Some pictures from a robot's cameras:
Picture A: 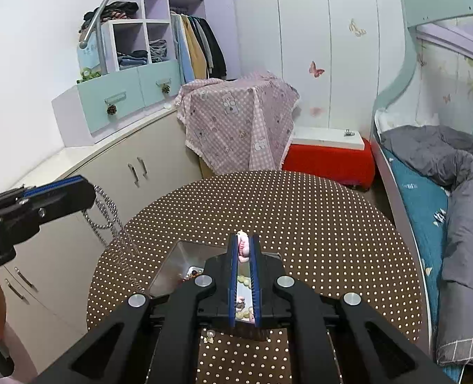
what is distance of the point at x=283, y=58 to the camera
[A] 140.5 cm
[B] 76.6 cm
A
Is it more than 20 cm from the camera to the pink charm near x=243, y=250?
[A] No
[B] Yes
A
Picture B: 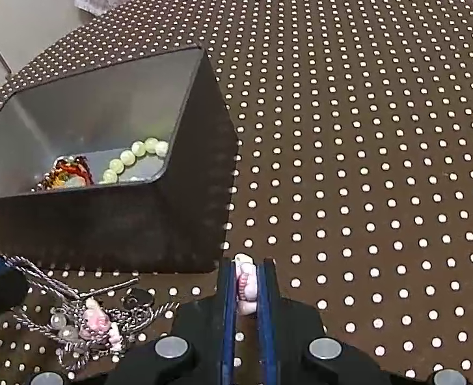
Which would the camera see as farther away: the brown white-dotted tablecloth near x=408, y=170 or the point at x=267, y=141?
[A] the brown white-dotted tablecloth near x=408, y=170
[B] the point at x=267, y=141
B
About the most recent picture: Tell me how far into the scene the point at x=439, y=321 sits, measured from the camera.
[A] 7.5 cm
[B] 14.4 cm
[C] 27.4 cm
B
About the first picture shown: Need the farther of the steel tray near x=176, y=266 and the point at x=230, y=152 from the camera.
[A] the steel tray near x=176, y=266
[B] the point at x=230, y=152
B
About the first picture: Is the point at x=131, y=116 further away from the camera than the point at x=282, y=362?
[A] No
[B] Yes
B
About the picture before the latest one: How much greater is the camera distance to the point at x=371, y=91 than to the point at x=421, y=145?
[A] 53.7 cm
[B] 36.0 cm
B
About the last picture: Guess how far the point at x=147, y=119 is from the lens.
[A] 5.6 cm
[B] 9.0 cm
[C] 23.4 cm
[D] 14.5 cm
C
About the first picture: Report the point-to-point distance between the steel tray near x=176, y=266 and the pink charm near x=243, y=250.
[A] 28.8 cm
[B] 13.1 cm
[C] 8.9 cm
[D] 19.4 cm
D
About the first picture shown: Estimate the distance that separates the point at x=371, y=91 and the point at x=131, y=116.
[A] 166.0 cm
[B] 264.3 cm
A
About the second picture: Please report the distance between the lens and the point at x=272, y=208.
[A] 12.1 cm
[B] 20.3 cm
B
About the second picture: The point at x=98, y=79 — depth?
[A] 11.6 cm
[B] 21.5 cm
B
